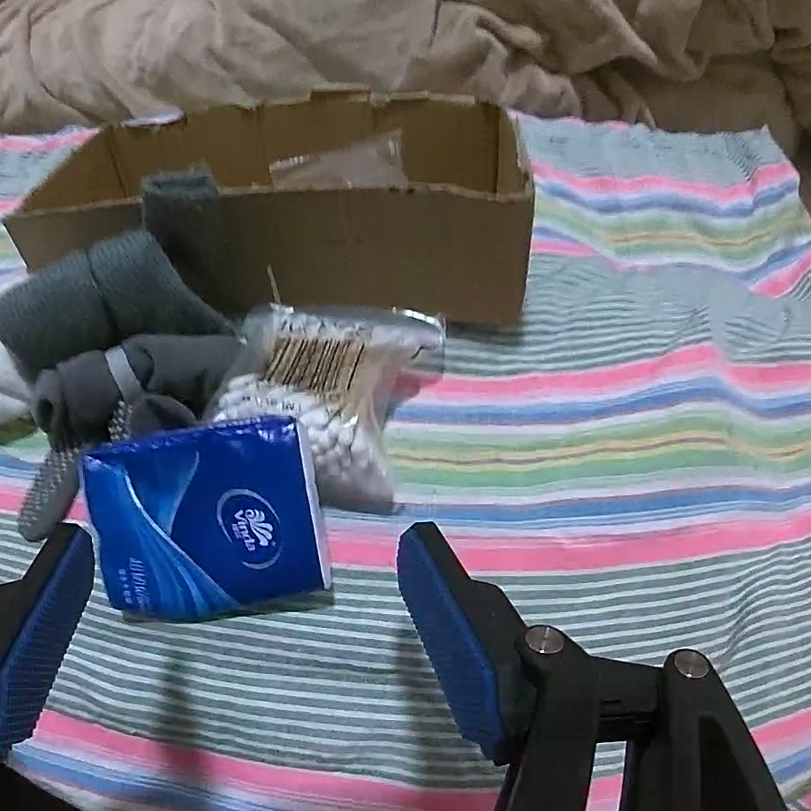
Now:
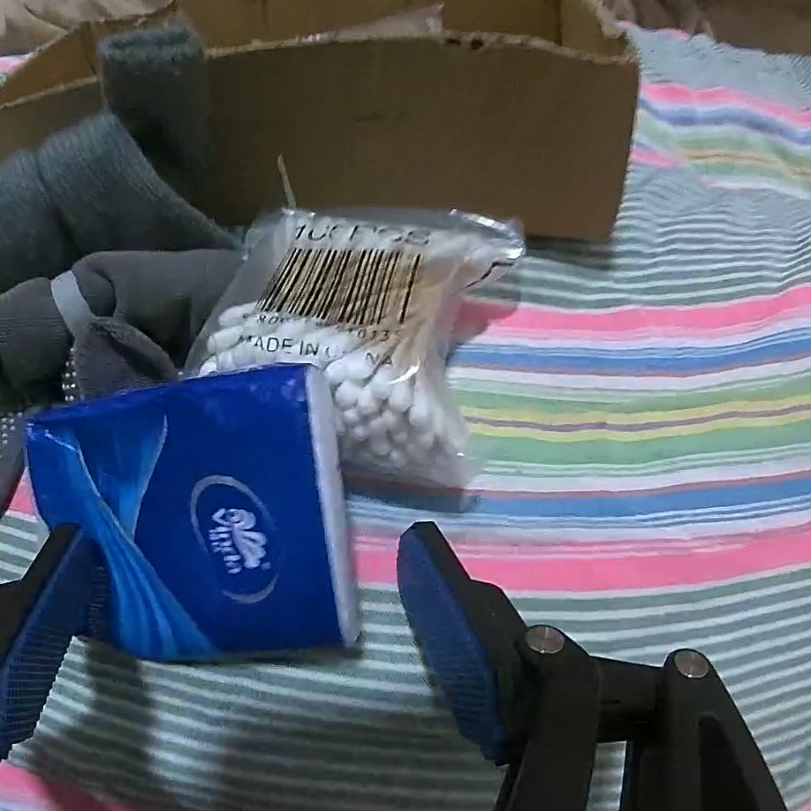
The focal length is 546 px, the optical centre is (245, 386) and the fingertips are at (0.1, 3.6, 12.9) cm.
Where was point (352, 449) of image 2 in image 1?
[317, 471]
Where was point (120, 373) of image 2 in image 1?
[153, 421]
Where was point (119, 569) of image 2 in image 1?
[155, 557]
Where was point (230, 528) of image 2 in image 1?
[247, 522]
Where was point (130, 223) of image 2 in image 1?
[159, 313]
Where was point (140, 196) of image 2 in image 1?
[168, 294]
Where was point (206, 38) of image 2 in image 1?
[219, 180]
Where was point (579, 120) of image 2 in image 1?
[488, 242]
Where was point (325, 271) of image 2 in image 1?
[300, 354]
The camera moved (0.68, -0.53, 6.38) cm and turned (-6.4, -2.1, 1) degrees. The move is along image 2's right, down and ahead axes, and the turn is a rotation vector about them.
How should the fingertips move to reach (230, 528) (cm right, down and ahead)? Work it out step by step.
Match in image 1: (247, 522)
Lens distortion: small
Without the rotation = (247, 522) rotated by (6.4, 2.1, -1) degrees = (269, 459)
Shift in y = 459 − 528 = -69 px
Pixels from centre = 459 − 386 = 73 px
Depth = (focal length × move down − pixels from centre × move ahead) ÷ shift = (546 × (-0.53) − 73 × 6.38) ÷ (-69) = (-289.38 − 465.74) ÷ (-69) = -755.12 ÷ (-69) = 10.9 cm
Right of the camera = (x − centre x) × depth ÷ focal length = (230 − 245) × 10.9 ÷ 546 = -0.3 cm
Down from the camera = (y − centre y) × depth ÷ focal length = (528 − 386) × 10.9 ÷ 546 = 2.8 cm
From the fingertips = (right, down, depth) − fingertips = (-0.3, 2.8, 10.9) − (0.1, 3.6, 12.9) = (-0.4, -0.8, -2.0) cm
If I closed now, would that point be between the fingertips? maybe
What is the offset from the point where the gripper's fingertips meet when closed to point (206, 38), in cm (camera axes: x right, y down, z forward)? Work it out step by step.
Match in image 1: (219, 180)
Lens distortion: too large to triangulate
Depth ≈ 24.0 cm
Right of the camera ≈ -2.1 cm
Down from the camera ≈ -18.0 cm
From the fingertips = (right, down, depth) − fingertips = (-2.1, -18.0, 24.0) − (0.1, 3.6, 12.9) = (-2.2, -21.6, 11.1) cm
If I closed now, would that point be between the fingertips? no
